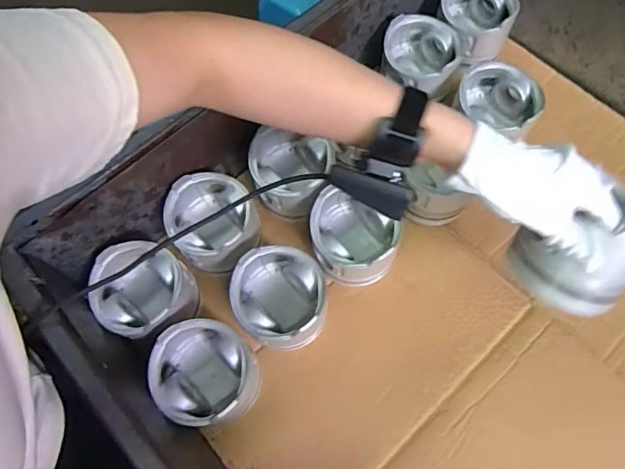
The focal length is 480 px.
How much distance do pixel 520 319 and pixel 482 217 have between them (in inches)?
5.17

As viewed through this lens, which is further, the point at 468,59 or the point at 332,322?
the point at 468,59

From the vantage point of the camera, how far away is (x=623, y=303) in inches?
22.27

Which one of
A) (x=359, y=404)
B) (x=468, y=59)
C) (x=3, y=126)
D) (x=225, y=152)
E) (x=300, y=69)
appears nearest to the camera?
(x=3, y=126)

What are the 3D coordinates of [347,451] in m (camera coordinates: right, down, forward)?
(0.039, 0.238, 0.527)

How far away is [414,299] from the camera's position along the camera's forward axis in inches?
23.08

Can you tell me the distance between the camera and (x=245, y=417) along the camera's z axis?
1.808 ft

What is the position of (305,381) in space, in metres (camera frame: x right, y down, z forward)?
(-0.009, 0.173, 0.565)

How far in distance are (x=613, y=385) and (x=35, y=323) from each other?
0.592 metres

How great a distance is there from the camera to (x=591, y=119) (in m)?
0.683

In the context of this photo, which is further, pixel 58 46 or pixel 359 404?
pixel 359 404

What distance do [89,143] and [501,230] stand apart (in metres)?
0.493

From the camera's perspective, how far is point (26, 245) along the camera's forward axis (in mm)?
462

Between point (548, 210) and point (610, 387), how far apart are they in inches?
11.52

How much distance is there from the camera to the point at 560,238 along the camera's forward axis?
1.227 ft

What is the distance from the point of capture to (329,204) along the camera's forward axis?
0.583 metres

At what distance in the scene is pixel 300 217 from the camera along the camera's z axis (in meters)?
0.616

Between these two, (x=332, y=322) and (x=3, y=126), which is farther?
(x=332, y=322)

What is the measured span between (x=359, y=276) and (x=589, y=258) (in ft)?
0.859

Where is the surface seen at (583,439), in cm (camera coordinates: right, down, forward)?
(29.6, 22.3, 52.3)

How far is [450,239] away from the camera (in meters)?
0.613

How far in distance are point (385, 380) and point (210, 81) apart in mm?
383

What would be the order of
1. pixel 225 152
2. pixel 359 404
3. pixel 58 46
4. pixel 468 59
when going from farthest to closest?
1. pixel 468 59
2. pixel 225 152
3. pixel 359 404
4. pixel 58 46
